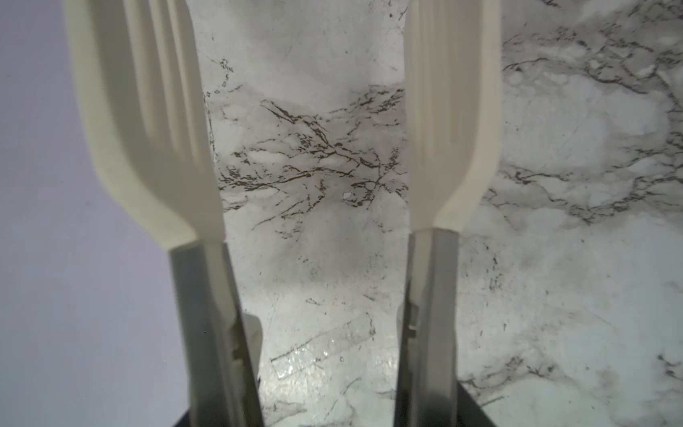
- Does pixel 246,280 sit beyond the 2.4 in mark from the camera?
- yes
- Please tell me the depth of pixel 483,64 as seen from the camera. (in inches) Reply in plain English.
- Seen from the camera, pixel 483,64 lies at a depth of 2.5 in.
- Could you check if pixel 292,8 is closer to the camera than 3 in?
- no
